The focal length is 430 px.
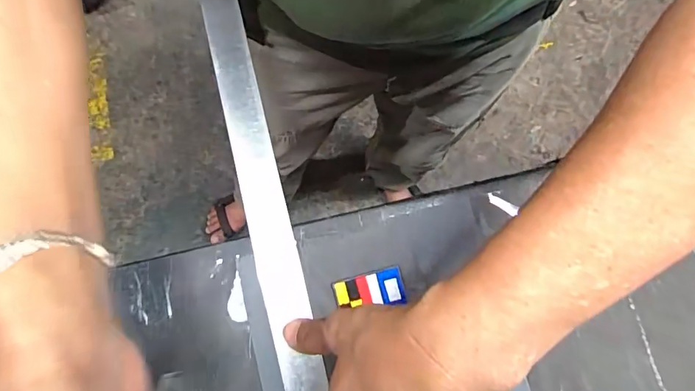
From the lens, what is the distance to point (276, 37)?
476mm

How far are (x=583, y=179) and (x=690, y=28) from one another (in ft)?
0.193

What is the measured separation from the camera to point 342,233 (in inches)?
12.58

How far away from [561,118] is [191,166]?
1086 millimetres

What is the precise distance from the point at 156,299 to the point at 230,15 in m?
0.231

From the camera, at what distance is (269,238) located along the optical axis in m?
0.318

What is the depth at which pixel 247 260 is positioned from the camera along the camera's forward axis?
0.315 m

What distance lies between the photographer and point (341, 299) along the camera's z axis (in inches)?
12.09

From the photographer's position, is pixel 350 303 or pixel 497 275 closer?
pixel 497 275

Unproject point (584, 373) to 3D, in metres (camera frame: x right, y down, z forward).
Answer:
(0.163, 0.123, 0.299)

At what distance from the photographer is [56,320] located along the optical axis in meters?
0.177

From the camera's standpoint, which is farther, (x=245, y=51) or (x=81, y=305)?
(x=245, y=51)

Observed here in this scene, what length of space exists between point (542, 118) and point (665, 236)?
1.234 meters

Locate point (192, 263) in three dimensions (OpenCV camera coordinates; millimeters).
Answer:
(-114, 50, 320)

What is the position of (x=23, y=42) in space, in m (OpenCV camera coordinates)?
(-0.156, -0.074, 0.209)

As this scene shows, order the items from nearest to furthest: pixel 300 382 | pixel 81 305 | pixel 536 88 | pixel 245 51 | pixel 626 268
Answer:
pixel 626 268, pixel 81 305, pixel 300 382, pixel 245 51, pixel 536 88

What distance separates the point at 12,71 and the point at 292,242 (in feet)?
0.615

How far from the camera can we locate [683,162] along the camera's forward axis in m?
0.141

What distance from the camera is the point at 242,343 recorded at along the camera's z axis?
0.999ft

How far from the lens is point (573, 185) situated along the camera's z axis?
0.160m

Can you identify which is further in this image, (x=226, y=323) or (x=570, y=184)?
(x=226, y=323)

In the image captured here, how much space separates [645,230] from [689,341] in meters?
0.224

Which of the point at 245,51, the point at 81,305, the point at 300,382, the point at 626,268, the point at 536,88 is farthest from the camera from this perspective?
the point at 536,88
